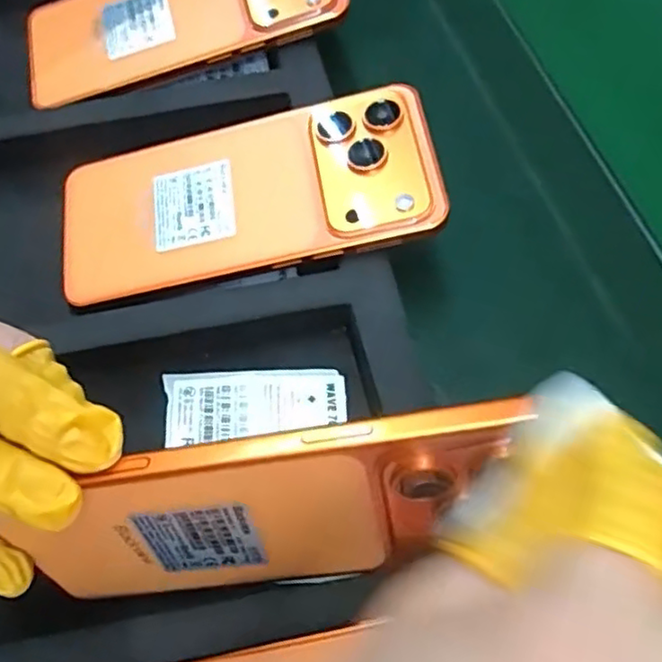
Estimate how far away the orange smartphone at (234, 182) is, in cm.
28.2
